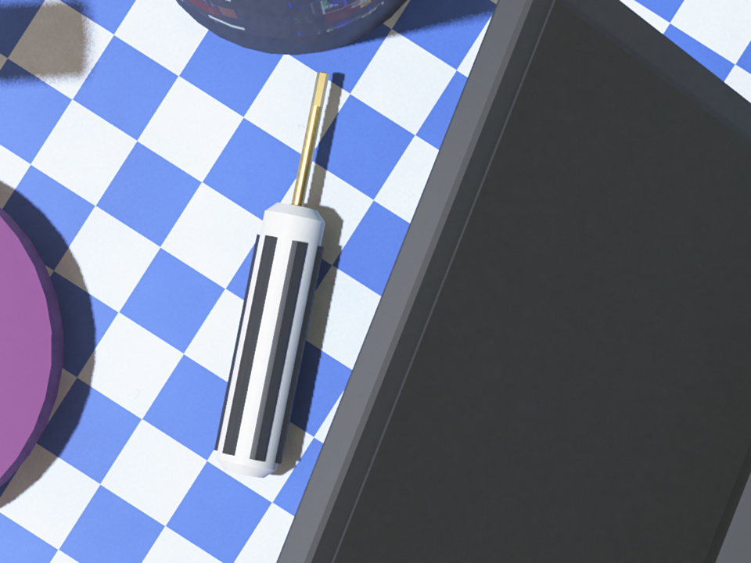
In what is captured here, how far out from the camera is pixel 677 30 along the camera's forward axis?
704 mm

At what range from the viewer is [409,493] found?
53.0 cm

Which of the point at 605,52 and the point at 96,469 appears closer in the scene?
the point at 605,52

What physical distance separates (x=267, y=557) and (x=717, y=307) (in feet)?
0.517

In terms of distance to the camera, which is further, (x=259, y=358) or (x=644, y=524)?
(x=259, y=358)

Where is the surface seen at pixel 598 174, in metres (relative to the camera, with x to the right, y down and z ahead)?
(0.051, -0.025, 0.555)

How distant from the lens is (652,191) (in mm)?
581

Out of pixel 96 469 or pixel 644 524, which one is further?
pixel 96 469

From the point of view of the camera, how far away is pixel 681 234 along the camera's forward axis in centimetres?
60.2

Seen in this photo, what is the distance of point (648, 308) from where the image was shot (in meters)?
0.599

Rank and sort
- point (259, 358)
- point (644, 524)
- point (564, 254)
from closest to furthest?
point (564, 254) < point (644, 524) < point (259, 358)

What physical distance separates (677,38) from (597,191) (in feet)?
0.521

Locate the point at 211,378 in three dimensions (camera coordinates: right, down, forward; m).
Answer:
(-0.048, 0.028, 0.703)

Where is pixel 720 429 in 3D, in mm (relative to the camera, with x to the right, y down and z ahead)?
(94, 41, 659)

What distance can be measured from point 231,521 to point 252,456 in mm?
28

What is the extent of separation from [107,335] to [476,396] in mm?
191

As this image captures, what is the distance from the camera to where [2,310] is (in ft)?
2.230

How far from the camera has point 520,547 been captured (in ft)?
1.911

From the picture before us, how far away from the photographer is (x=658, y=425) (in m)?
0.626

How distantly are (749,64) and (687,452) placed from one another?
4.96 inches

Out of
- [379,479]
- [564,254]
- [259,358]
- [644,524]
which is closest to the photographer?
[379,479]

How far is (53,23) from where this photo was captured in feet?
2.315

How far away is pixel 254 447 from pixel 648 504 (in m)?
0.117
